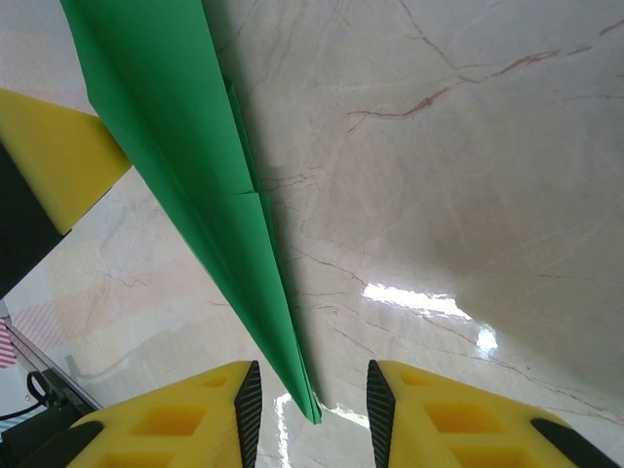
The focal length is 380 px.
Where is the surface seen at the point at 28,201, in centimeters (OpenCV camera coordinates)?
(-6.2, -0.8, 8.4)

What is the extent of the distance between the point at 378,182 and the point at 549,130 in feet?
0.14

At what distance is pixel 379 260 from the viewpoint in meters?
0.12

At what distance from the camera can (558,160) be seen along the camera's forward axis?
0.268 ft

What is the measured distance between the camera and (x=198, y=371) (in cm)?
21.7

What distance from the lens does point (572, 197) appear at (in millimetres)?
82

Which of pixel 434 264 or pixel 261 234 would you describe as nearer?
pixel 434 264

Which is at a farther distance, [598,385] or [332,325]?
[332,325]

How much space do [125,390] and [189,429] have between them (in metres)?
0.29

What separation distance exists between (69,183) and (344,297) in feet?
0.29

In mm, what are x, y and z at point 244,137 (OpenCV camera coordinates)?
(-23, -36, 141)

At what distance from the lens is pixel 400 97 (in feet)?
0.33

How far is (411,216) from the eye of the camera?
0.352 ft

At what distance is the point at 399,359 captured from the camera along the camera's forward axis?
0.403 feet

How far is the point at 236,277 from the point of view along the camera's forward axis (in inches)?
6.19

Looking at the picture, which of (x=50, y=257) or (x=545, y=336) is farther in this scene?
(x=50, y=257)

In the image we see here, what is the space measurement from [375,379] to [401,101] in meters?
0.07
